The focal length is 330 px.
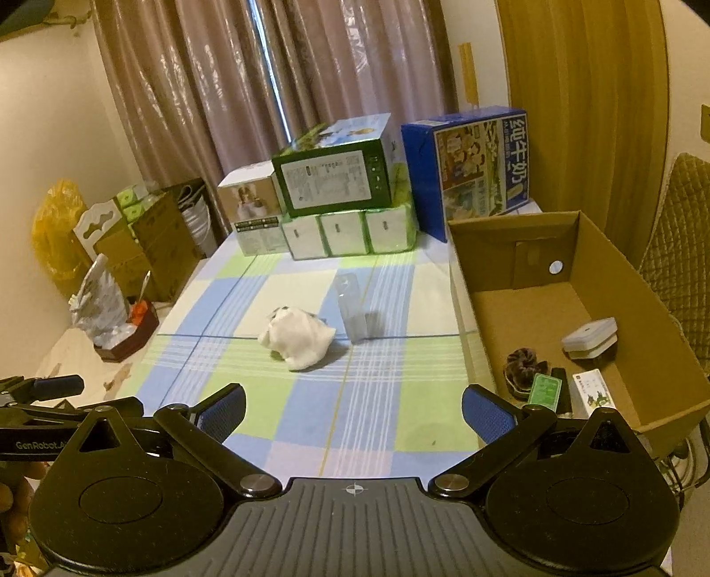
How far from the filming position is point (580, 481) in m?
0.049

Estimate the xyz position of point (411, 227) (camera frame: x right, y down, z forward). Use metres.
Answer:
(0.108, -0.150, 0.603)

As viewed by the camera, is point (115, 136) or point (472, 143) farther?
point (115, 136)

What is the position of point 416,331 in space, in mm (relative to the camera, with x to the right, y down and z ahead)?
(90, 34, 476)

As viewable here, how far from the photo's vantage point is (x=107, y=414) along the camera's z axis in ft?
0.222

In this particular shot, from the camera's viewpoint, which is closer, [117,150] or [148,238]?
[148,238]

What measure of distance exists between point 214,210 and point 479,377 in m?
1.794

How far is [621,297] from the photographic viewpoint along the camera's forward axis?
0.315 meters

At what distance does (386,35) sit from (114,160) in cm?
174.0

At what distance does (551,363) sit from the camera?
14.71 inches

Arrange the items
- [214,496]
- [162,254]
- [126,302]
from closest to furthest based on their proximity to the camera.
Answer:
[214,496], [126,302], [162,254]

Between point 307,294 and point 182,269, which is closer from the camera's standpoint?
point 307,294

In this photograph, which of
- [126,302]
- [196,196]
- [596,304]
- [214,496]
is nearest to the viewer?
[214,496]

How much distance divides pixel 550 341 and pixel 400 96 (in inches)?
54.13

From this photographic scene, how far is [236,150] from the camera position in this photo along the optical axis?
1.546 m

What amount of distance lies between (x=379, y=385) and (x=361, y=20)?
1.492 m

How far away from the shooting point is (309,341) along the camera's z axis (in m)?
0.451

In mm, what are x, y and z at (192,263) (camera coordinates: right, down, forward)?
(-797, -218, 1508)

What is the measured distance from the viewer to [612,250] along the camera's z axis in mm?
322

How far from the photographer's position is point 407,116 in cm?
138.3

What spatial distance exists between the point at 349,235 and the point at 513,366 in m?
0.397

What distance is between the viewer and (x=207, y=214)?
5.380 ft

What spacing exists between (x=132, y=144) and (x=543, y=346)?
2.224 meters
